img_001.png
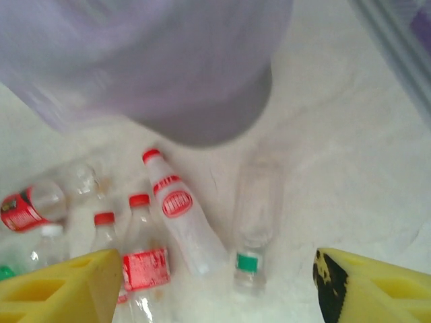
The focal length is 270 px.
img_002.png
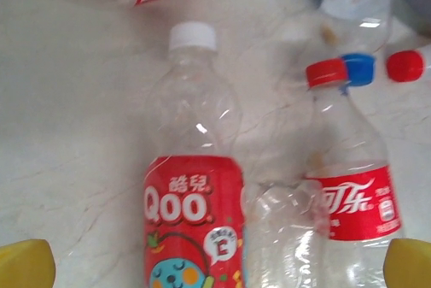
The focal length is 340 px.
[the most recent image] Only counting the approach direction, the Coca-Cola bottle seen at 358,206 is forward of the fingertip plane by 11.2 cm.
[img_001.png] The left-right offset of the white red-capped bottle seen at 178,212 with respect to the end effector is 4.7 cm left.
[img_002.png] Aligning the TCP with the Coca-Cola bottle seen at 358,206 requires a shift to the right.
